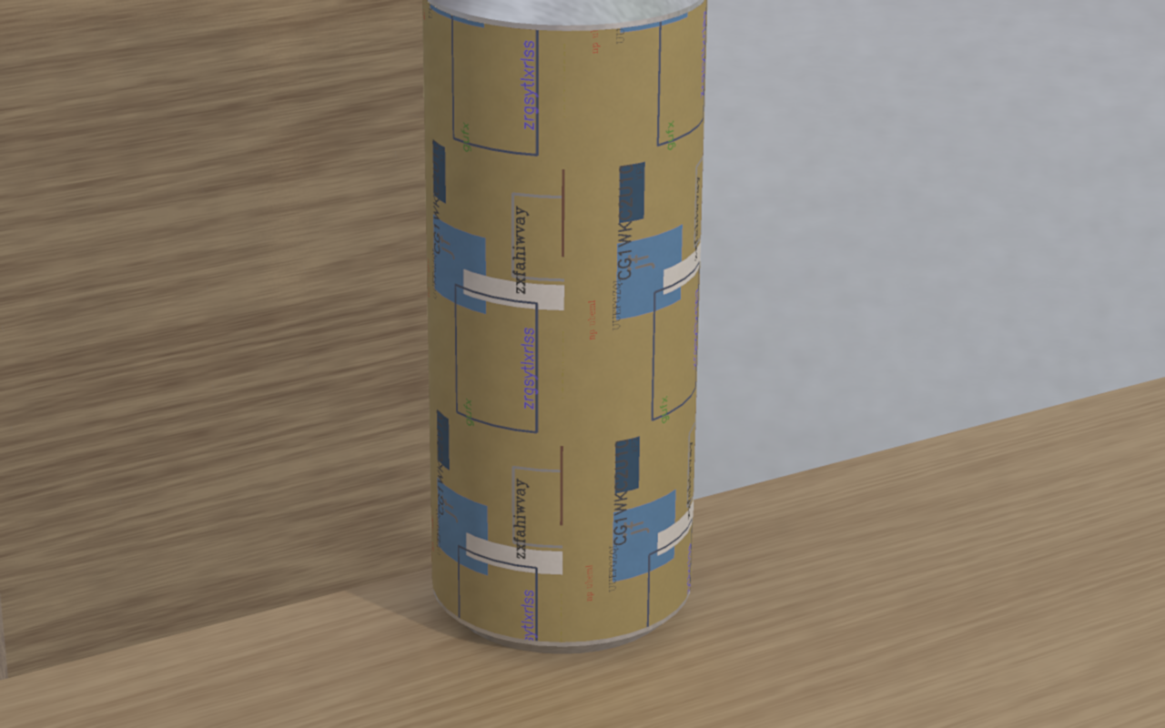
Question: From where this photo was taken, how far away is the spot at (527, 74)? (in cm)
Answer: 47.3 cm

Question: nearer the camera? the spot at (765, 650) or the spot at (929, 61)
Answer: The spot at (765, 650)

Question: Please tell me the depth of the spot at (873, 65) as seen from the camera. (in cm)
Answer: 328.5 cm

